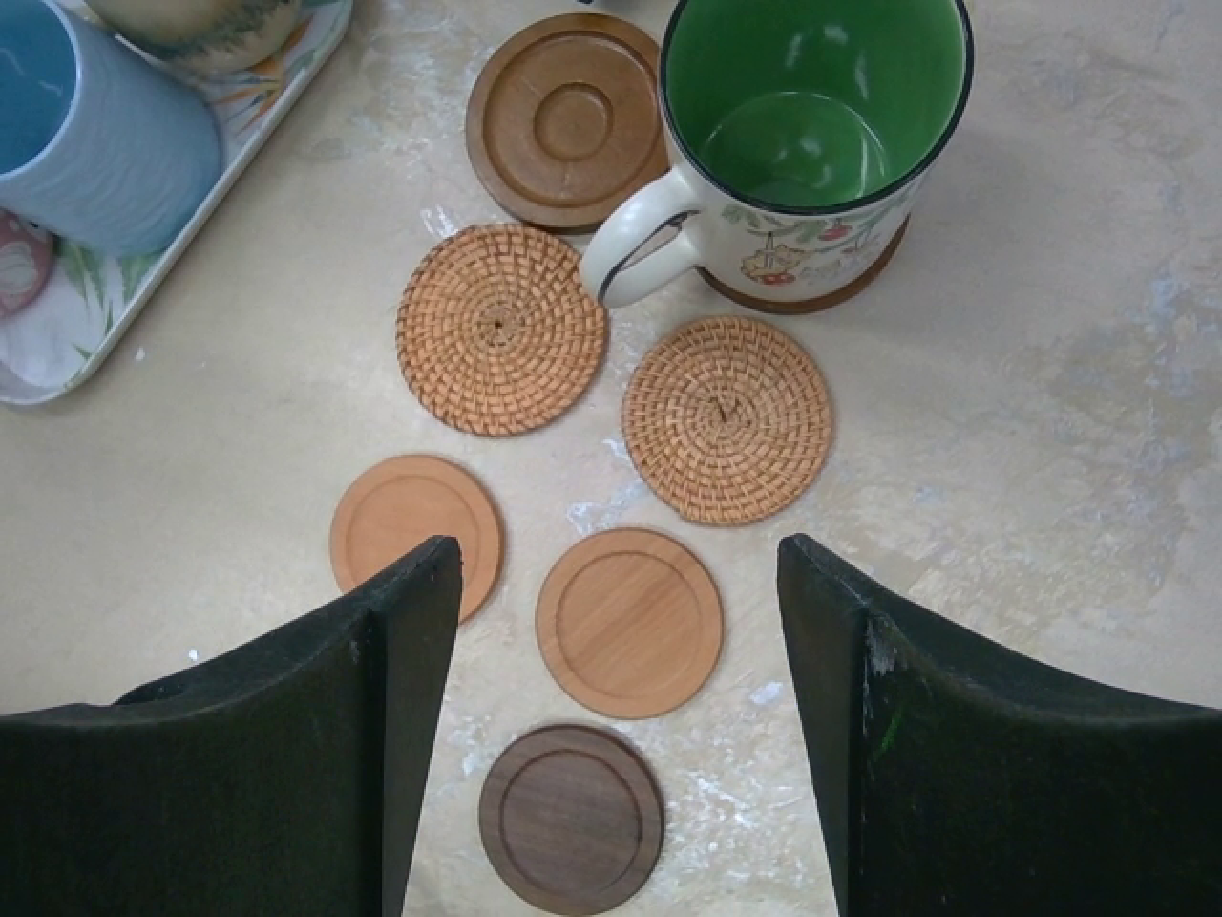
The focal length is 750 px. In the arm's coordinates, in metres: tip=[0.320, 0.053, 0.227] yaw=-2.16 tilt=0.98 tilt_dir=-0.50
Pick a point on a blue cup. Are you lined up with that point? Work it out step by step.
Blue cup: at (107, 144)
Spot straight below the gripper: (683, 538)
Gap right in the picture: about -0.252 m
Gap up in the picture: about 0.177 m
Picture right, in the arm's axes = (cos(yaw), sin(yaw)) = (cos(-2.16), sin(-2.16)) = (-0.556, -0.831)
Picture up, in the arm's axes = (-sin(yaw), cos(yaw)) = (0.831, -0.556)
Move = gap right * picture right + gap up * picture up = -0.252 * (-0.556, -0.831) + 0.177 * (0.831, -0.556) = (0.287, 0.111) m
Goal = tip + move = (0.320, 0.053) + (0.287, 0.111) = (0.607, 0.164) m
Length of the move = sqrt(0.287^2 + 0.111^2) = 0.308 m
Lined up (within 0.02 m)? 0.308 >= 0.02, so no
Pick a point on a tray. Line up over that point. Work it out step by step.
Tray: at (58, 342)
Spot straight below the gripper: (683, 538)
Gap right in the picture: about -0.341 m
Gap up in the picture: about 0.107 m
Picture right, in the arm's axes = (cos(yaw), sin(yaw)) = (cos(-2.16), sin(-2.16)) = (-0.556, -0.831)
Picture up, in the arm's axes = (-sin(yaw), cos(yaw)) = (0.831, -0.556)
Move = gap right * picture right + gap up * picture up = -0.341 * (-0.556, -0.831) + 0.107 * (0.831, -0.556) = (0.279, 0.224) m
Goal = tip + move = (0.320, 0.053) + (0.279, 0.224) = (0.599, 0.277) m
Length of the move = sqrt(0.279^2 + 0.224^2) = 0.358 m
Already lined up (within 0.02 m)? 0.358 >= 0.02, so no
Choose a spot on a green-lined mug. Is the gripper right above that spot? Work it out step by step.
Green-lined mug: at (812, 113)
Spot straight below the gripper: (683, 538)
Gap right in the picture: about 0.062 m
Gap up in the picture: about 0.190 m
Picture right, in the arm's axes = (cos(yaw), sin(yaw)) = (cos(-2.16), sin(-2.16)) = (-0.556, -0.831)
Picture up, in the arm's axes = (-sin(yaw), cos(yaw)) = (0.831, -0.556)
Move = gap right * picture right + gap up * picture up = 0.062 * (-0.556, -0.831) + 0.190 * (0.831, -0.556) = (0.123, -0.157) m
Goal = tip + move = (0.320, 0.053) + (0.123, -0.157) = (0.443, -0.104) m
Length of the move = sqrt(0.123^2 + (-0.157)^2) = 0.199 m
Lined up (within 0.02 m)? 0.199 >= 0.02, so no
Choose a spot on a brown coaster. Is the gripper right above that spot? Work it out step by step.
Brown coaster: at (503, 333)
Spot straight below the gripper: (683, 538)
Gap right in the picture: about -0.088 m
Gap up in the picture: about 0.101 m
Picture right, in the arm's axes = (cos(yaw), sin(yaw)) = (cos(-2.16), sin(-2.16)) = (-0.556, -0.831)
Picture up, in the arm's axes = (-sin(yaw), cos(yaw)) = (0.831, -0.556)
Move = gap right * picture right + gap up * picture up = -0.088 * (-0.556, -0.831) + 0.101 * (0.831, -0.556) = (0.133, 0.017) m
Goal = tip + move = (0.320, 0.053) + (0.133, 0.017) = (0.453, 0.070) m
Length of the move = sqrt(0.133^2 + 0.017^2) = 0.134 m
Lined up (within 0.02 m)? 0.134 >= 0.02, so no
